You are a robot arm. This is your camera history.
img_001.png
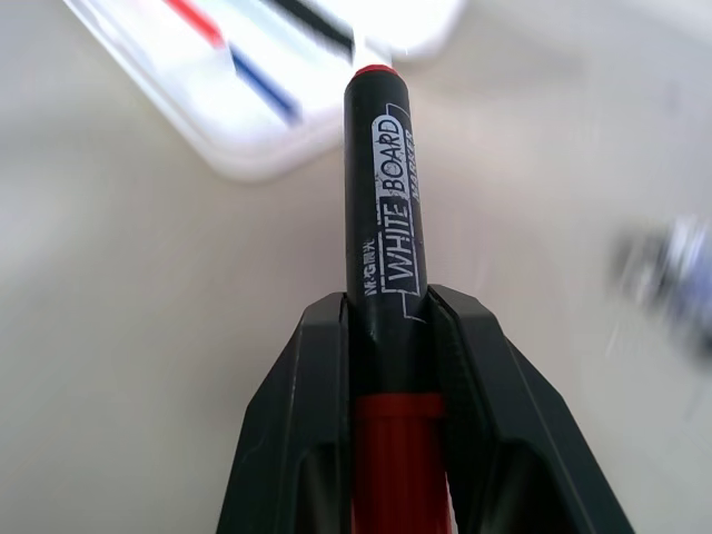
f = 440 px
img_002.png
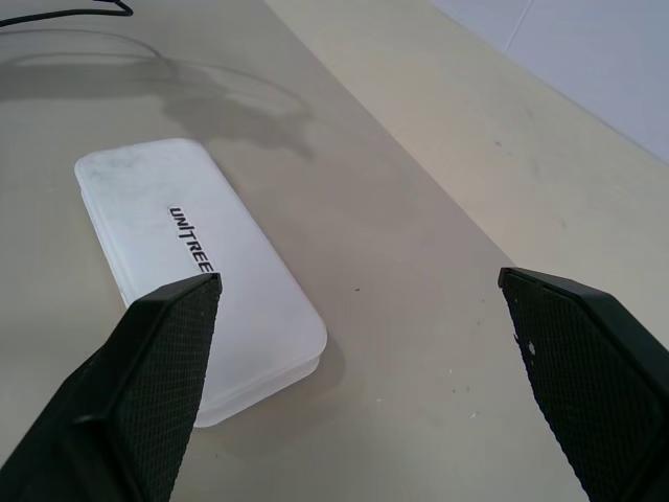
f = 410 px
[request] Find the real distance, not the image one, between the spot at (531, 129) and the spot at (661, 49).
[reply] 159mm
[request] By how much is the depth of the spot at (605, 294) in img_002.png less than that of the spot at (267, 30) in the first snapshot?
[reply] 134mm
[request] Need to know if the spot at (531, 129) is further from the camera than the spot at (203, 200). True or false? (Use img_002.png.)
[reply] True
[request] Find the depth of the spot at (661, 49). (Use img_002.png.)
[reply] 470mm
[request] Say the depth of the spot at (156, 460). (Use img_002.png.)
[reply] 65mm
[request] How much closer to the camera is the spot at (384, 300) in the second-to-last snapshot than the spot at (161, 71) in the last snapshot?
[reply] 314mm
